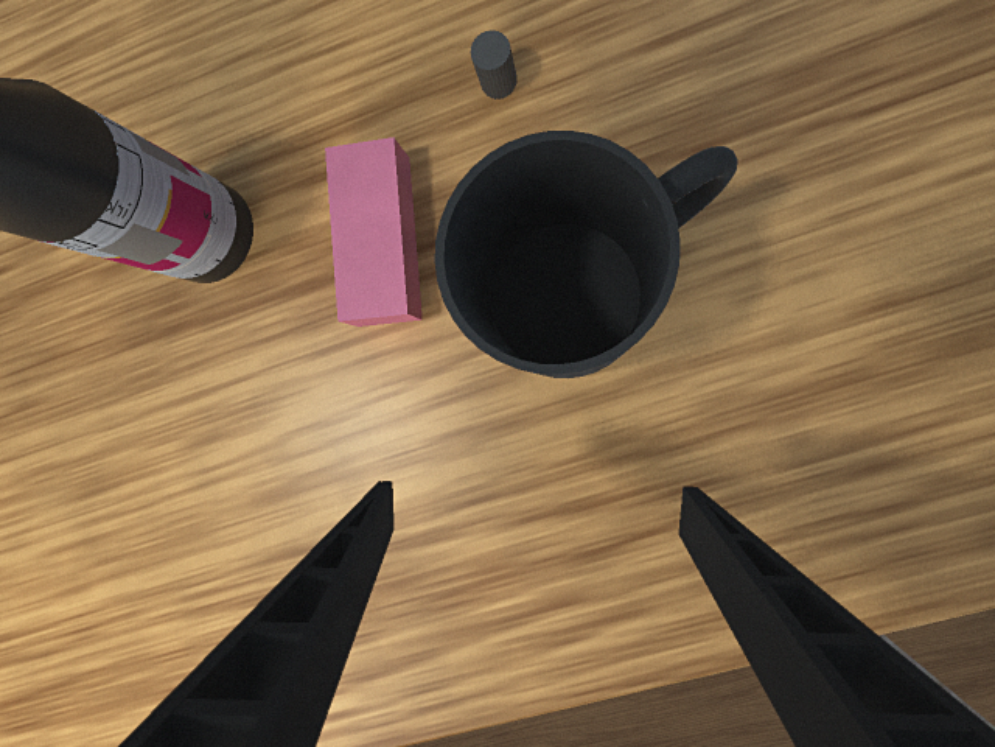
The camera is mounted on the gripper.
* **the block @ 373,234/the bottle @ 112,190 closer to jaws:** the block
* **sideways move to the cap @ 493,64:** left: 1.4 cm
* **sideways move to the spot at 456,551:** left: 3.2 cm
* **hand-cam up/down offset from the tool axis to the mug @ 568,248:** up: 6.8 cm
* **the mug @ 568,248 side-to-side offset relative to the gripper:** right: 2.0 cm
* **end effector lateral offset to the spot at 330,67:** left: 9.8 cm
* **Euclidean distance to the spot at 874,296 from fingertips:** 19.2 cm
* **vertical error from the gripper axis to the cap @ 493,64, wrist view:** up: 14.6 cm
